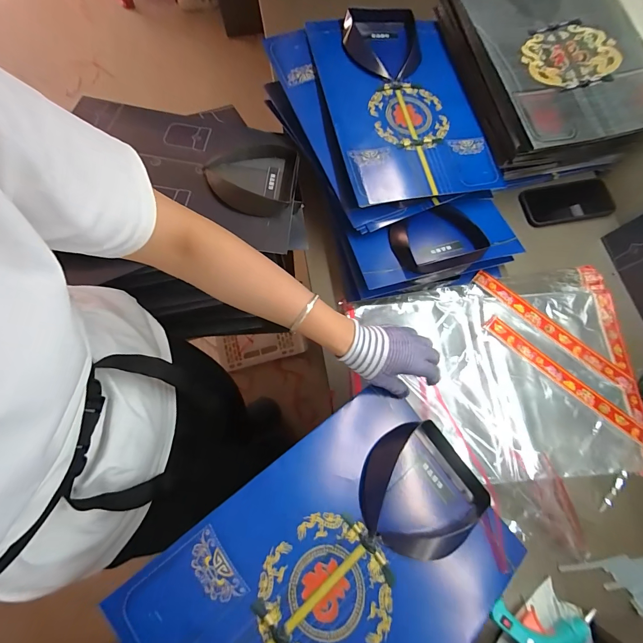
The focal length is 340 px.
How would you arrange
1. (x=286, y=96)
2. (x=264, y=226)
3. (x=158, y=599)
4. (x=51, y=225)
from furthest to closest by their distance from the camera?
(x=286, y=96) > (x=264, y=226) > (x=158, y=599) > (x=51, y=225)

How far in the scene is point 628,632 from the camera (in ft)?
1.528

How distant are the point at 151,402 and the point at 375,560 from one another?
1.059 ft

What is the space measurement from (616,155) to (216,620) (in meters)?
0.986

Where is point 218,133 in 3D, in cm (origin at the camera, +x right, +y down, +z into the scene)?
(-19.2, -35.2, 63.3)

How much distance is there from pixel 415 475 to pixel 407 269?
31.4cm

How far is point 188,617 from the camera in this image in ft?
1.056

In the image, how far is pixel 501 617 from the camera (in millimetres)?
459

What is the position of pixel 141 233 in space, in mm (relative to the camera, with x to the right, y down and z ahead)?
(-149, -73, 281)

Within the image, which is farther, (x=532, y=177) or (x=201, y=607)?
(x=532, y=177)

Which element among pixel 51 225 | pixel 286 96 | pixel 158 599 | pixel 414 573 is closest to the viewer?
pixel 51 225

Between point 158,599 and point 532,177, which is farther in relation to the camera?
point 532,177

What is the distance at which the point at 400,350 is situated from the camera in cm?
42.0

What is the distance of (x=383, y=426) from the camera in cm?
46.1

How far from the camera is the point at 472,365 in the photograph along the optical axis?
0.572 meters

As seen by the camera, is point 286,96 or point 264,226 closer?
point 264,226

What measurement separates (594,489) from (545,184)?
0.565 m

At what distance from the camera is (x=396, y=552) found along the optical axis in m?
0.395

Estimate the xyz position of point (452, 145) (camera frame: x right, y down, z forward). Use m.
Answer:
(0.240, -0.321, 0.619)

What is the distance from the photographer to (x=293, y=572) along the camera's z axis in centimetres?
36.4

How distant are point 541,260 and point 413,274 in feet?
0.905

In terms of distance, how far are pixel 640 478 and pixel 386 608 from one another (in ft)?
1.521

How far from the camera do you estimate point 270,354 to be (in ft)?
4.551
